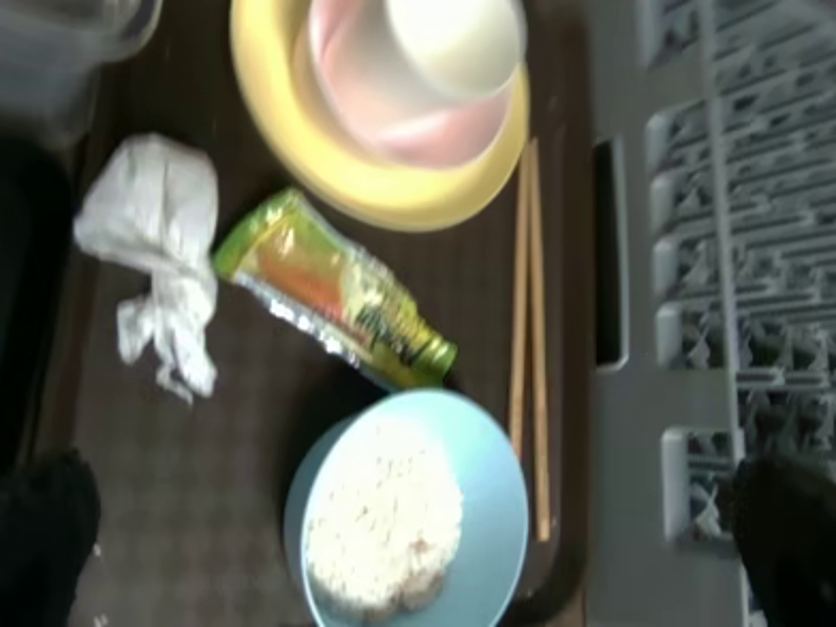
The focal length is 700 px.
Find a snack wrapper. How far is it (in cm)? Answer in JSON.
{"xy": [319, 281], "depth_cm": 33.7}
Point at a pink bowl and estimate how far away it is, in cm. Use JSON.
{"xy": [439, 138], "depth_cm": 34.9}
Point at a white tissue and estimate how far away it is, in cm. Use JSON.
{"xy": [148, 212], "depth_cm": 27.9}
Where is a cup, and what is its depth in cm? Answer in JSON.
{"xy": [435, 35], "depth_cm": 30.6}
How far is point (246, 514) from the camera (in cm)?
30.8
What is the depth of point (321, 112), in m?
0.33
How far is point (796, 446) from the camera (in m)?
0.49
